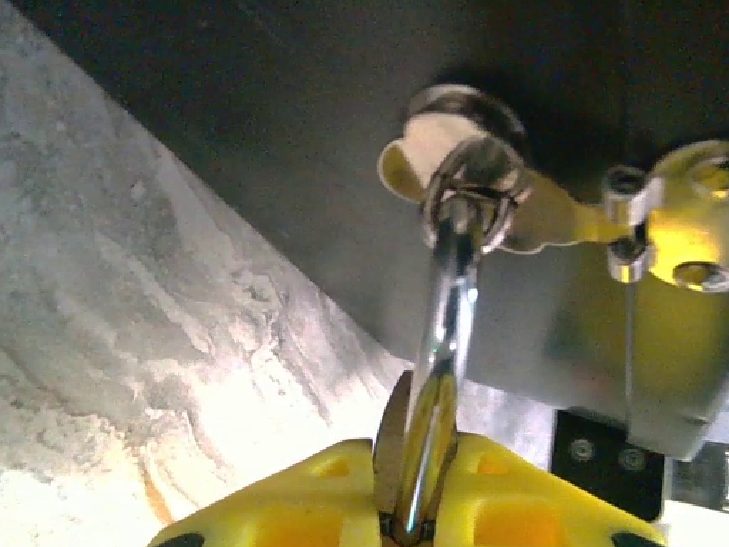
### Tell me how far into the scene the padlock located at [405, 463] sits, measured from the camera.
That's 67 millimeters.

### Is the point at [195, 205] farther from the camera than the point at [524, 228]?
Yes

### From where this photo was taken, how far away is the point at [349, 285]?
It's about 122 millimeters away.

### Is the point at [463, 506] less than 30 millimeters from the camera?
No

